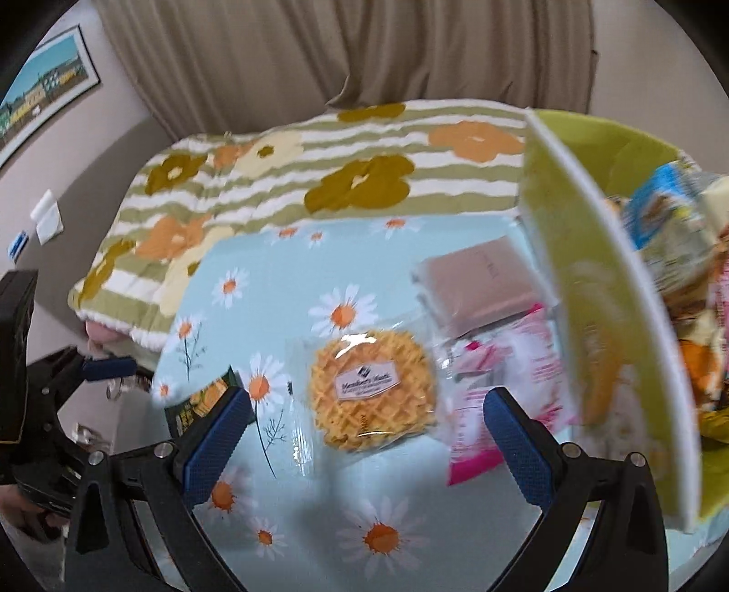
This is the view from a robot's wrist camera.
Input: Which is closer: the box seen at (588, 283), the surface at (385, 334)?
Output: The box seen at (588, 283).
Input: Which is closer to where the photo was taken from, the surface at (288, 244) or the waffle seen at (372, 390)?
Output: The waffle seen at (372, 390).
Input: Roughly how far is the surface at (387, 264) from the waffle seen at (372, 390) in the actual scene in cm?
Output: 13.1 cm.
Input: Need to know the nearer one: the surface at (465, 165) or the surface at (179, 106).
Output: The surface at (465, 165).
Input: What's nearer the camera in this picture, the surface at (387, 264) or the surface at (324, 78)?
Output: The surface at (387, 264).
